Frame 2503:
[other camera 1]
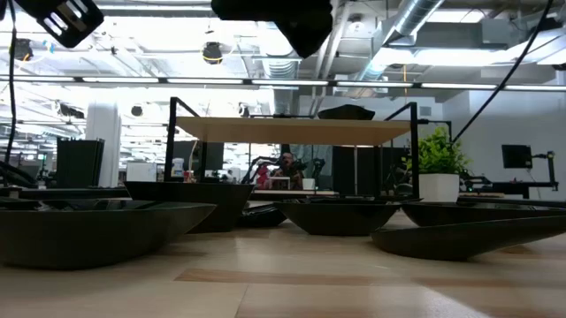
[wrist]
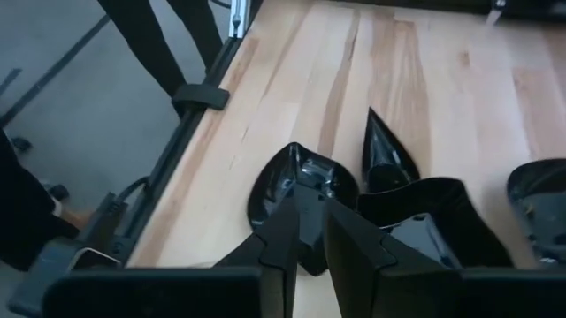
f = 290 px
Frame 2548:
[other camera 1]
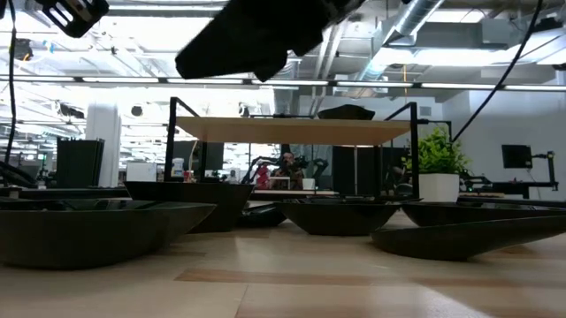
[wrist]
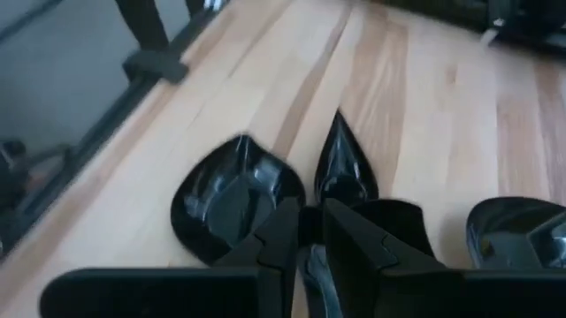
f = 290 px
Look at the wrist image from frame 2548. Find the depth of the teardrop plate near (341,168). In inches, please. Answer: approximately 8.9 inches
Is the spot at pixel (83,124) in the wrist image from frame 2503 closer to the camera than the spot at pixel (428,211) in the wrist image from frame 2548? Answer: no
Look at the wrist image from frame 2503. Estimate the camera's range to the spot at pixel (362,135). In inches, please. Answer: approximately 11.2 inches
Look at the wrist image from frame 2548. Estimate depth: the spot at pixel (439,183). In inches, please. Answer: approximately 9.6 inches
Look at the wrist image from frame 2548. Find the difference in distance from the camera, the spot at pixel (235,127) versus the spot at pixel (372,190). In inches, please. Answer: approximately 1.3 inches
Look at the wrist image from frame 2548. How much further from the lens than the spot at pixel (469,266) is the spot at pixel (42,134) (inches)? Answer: approximately 1.3 inches
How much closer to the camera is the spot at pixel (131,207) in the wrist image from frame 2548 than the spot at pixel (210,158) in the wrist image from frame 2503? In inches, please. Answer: 2.4 inches
